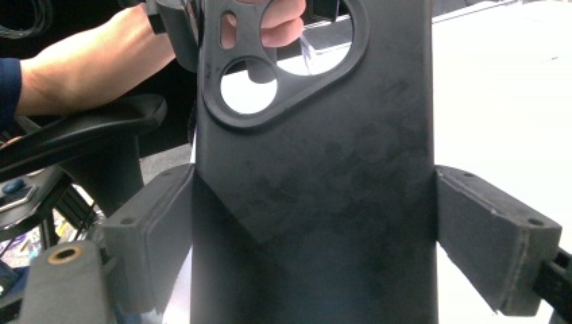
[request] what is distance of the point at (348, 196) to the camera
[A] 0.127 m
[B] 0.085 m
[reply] B
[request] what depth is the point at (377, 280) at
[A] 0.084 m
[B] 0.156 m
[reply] A
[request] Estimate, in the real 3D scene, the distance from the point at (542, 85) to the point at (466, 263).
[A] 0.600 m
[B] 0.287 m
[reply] B
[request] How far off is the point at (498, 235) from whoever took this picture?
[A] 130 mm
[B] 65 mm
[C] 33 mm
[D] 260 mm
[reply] B
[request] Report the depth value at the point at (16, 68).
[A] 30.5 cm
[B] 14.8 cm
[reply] A
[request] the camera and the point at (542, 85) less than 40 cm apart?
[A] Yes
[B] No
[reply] A
